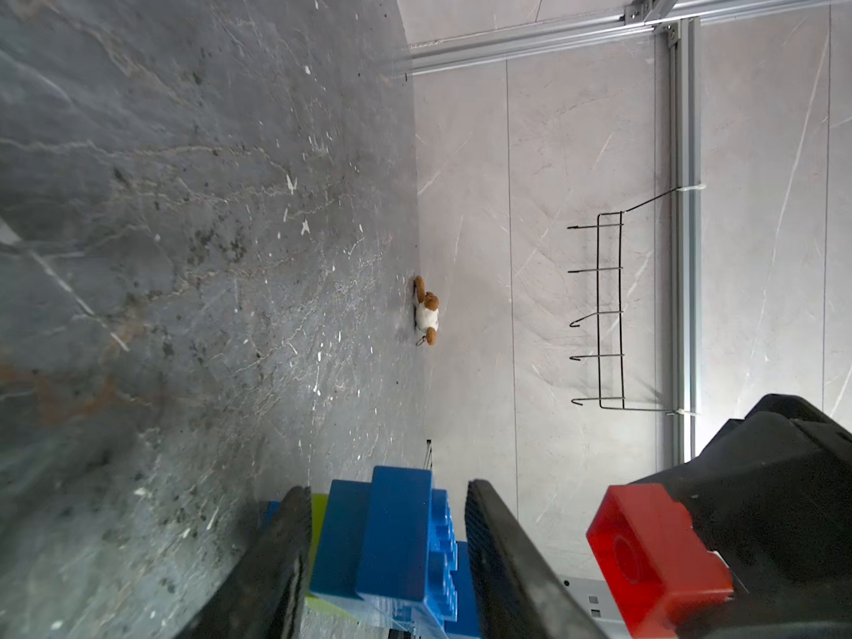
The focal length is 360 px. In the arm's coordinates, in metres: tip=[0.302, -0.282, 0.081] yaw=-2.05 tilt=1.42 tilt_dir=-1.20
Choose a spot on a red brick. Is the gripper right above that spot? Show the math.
Red brick: at (654, 559)
Spot straight below the gripper: (174, 501)
Offset right in the picture ≈ 0.032 m
Offset up in the picture ≈ -0.015 m
Picture right, in the arm's axes = (cos(yaw), sin(yaw)) = (cos(-2.05), sin(-2.05)) = (-0.461, -0.887)
Picture up, in the arm's axes = (-sin(yaw), cos(yaw)) = (0.887, -0.461)
Move = offset right × picture right + offset up × picture up = 0.032 × (-0.461, -0.887) + (-0.015) × (0.887, -0.461) = (-0.028, -0.021) m
Target = tip + move = (0.302, -0.282) + (-0.028, -0.021) = (0.274, -0.303) m
Distance to move = √((-0.028)² + (-0.021)²) = 0.035 m
Lined up (within 0.02 m)? 0.035 ≥ 0.02, so no
